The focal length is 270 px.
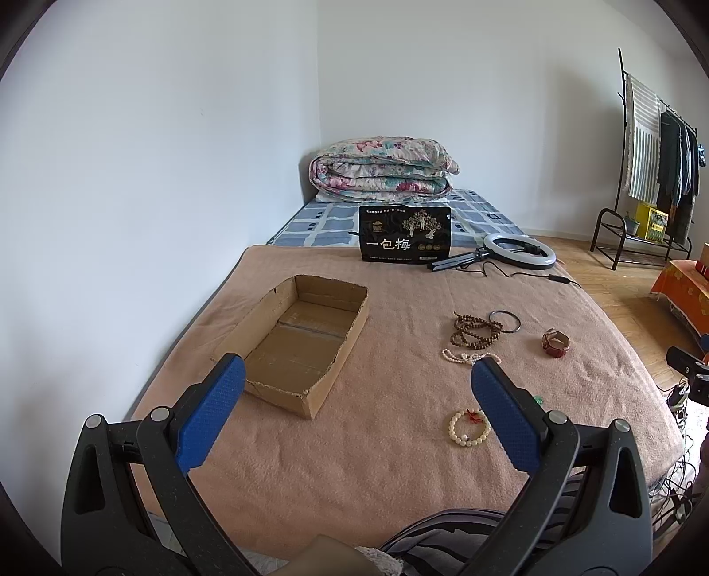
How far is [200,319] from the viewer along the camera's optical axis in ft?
1.681

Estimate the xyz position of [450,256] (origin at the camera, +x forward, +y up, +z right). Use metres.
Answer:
(0.738, 0.065, 0.269)

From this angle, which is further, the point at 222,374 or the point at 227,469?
the point at 227,469

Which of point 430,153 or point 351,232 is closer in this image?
point 351,232

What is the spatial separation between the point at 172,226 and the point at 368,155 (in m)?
0.993

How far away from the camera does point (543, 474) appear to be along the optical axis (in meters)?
0.043

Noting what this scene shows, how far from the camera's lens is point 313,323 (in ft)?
1.644

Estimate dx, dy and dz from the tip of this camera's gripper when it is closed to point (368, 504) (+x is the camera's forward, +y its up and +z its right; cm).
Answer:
(9.6, -21.5, 1.4)

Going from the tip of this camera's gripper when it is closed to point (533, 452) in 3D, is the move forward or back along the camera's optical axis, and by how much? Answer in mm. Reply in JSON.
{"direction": "back", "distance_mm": 74}

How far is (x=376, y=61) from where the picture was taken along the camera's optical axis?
1340 millimetres

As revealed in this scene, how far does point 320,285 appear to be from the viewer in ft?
1.764

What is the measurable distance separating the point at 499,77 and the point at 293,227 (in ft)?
5.587

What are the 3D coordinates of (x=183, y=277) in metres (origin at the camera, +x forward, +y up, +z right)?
(0.503, 0.003, -0.368)

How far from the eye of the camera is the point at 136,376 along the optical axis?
34.3 cm

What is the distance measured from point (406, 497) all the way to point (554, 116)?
2.284 metres

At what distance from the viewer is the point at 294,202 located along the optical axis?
122.4cm

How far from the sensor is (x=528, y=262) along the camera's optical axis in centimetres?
66.3

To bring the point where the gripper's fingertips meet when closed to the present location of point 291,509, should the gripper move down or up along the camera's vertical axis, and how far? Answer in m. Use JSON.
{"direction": "down", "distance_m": 0.223}

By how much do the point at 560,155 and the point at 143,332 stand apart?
2439mm

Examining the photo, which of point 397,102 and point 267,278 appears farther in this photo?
point 397,102

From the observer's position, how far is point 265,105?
0.797m

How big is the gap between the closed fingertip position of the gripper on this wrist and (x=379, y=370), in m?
0.299

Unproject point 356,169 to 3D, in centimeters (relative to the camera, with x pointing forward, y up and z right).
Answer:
(126.9, 53.8, 0.7)

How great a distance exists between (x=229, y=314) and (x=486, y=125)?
6.087 ft

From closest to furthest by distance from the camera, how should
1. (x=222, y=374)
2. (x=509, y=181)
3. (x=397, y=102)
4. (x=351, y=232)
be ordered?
1. (x=222, y=374)
2. (x=351, y=232)
3. (x=397, y=102)
4. (x=509, y=181)

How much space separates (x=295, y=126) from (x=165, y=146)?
890 millimetres

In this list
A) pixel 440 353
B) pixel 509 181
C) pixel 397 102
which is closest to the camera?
pixel 440 353
